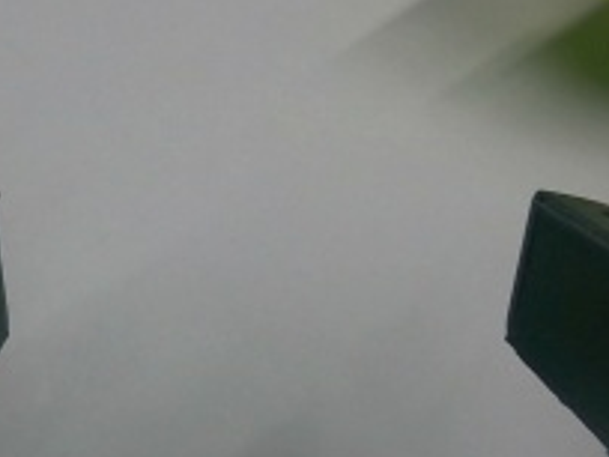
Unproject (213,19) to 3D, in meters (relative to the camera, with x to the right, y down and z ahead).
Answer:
(-0.037, -0.084, 0.260)

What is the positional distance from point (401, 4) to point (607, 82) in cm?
8.3

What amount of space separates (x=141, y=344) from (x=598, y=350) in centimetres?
10.0

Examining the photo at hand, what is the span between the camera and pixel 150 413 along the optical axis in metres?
0.139

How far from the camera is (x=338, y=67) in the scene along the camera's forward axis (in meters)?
0.241

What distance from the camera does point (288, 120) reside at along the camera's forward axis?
217mm

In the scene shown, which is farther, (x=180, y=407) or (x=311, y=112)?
(x=311, y=112)

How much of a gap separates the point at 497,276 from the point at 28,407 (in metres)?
0.121

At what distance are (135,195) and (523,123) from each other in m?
0.128

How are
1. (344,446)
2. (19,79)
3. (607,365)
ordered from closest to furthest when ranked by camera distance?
(607,365), (344,446), (19,79)

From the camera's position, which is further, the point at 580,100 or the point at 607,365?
the point at 580,100

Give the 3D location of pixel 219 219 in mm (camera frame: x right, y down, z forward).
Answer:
(-25, -2, 183)

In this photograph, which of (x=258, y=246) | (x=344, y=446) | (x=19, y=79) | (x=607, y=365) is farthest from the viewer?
(x=19, y=79)

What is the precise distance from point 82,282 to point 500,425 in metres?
0.106

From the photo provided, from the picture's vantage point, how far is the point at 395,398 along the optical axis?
149 millimetres

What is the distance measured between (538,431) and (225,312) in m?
0.075

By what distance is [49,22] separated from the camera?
25.3cm

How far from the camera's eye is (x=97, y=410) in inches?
5.46

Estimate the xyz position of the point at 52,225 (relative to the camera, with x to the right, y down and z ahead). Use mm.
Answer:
(-72, -1, 177)

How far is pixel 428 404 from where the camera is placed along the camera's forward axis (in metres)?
0.148

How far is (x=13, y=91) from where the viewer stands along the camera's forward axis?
0.220 m

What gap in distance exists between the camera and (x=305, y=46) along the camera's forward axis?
0.817ft

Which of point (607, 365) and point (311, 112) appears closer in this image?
point (607, 365)
